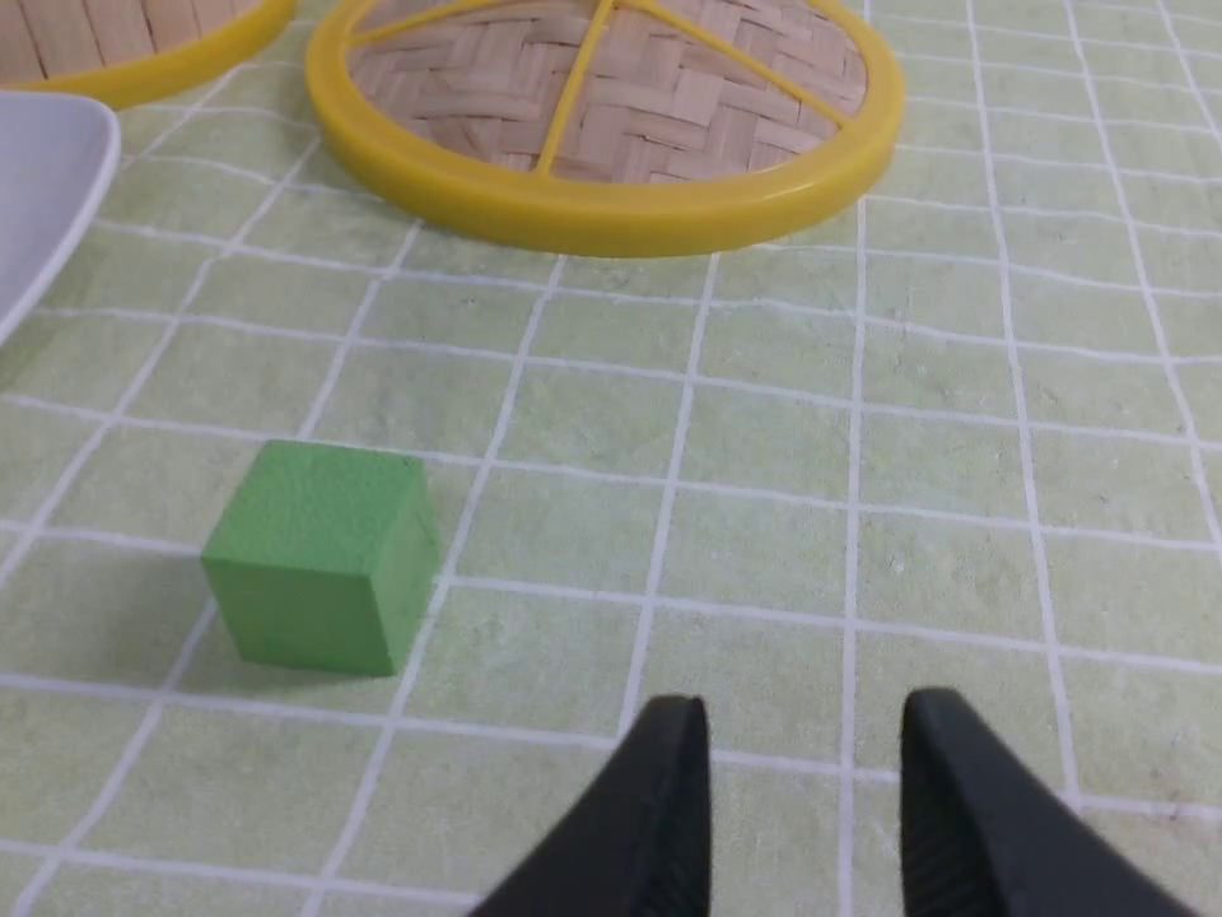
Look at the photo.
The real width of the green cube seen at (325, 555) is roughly 2.0 in.
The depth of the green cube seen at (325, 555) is 9.1 in.
